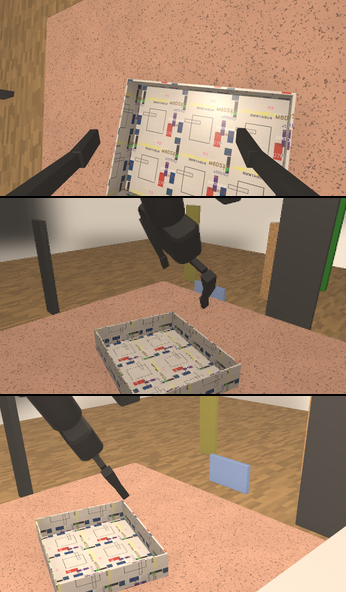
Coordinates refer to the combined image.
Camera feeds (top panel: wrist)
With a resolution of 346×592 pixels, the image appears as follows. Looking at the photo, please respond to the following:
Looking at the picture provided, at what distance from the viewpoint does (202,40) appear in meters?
0.325

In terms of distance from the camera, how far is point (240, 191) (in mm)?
267

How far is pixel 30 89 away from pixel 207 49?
2067mm

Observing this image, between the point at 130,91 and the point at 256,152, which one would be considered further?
the point at 130,91

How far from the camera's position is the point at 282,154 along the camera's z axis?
0.832 ft

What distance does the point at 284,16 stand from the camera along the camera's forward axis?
27.9 cm

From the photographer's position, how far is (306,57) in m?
0.261

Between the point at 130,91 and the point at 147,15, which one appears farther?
the point at 147,15

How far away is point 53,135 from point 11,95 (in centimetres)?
198.7

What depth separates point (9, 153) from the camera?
6.127ft

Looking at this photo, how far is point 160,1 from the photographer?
372mm

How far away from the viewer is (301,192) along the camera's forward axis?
90mm

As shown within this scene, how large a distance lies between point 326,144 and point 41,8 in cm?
248.0

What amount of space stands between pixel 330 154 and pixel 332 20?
163 mm

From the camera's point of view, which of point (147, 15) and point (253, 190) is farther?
point (147, 15)

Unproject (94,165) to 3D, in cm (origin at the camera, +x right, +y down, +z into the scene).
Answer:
(-14.5, 12.4, 37.9)

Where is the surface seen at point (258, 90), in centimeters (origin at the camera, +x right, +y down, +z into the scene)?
(9.9, -0.8, 23.7)
